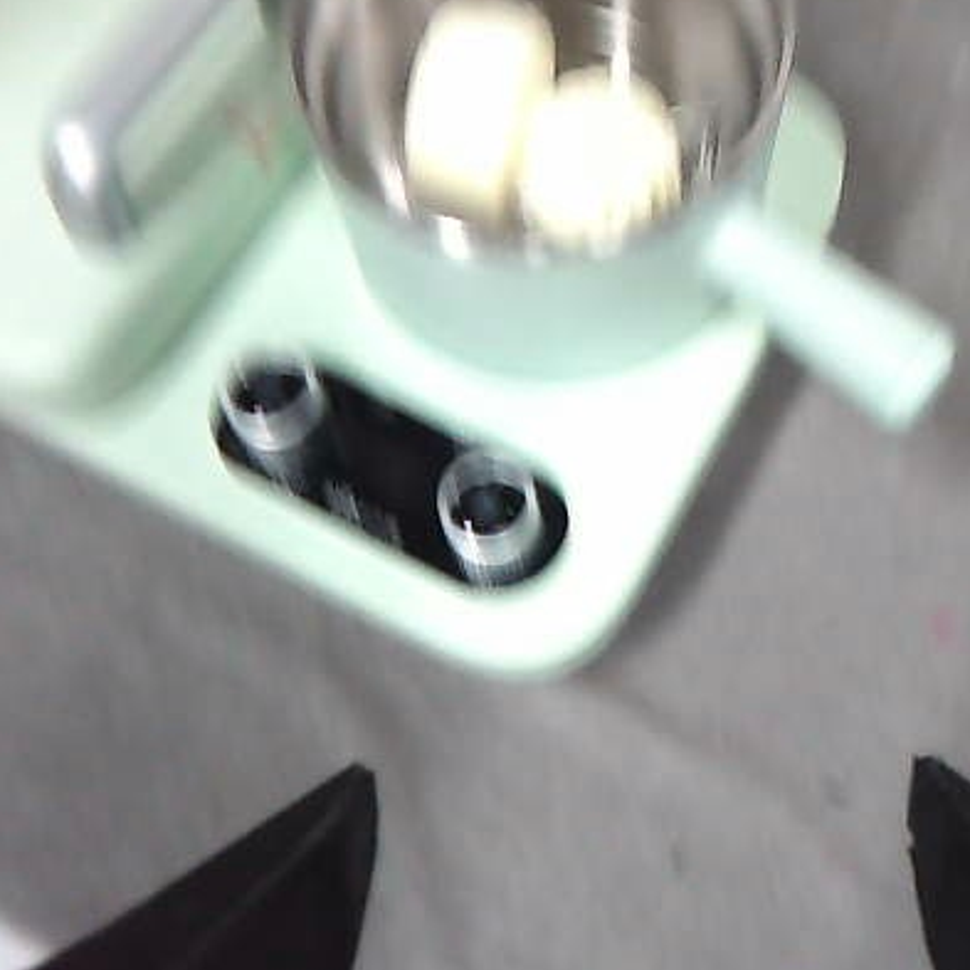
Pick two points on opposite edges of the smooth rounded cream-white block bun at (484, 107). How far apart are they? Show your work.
Physical size ~ 3.9 cm
Opposite edges: (410, 87), (529, 120)
Size in pixels = sqrt((529 - 410)**2 + (120 - 87)**2) = 123 px
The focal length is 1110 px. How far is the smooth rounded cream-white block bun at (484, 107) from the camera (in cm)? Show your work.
Distance from the camera = focal length * physical size / size in pixels = 1110 * 3.9 / 123 = 35.2 cm
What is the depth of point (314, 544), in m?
0.38
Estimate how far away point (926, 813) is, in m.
0.12
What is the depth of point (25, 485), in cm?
44.8
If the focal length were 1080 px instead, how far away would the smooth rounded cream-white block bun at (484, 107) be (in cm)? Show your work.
Distance from the camera = focal length * physical size / size in pixels = 1080 * 3.9 / 123 = 34.2 cm
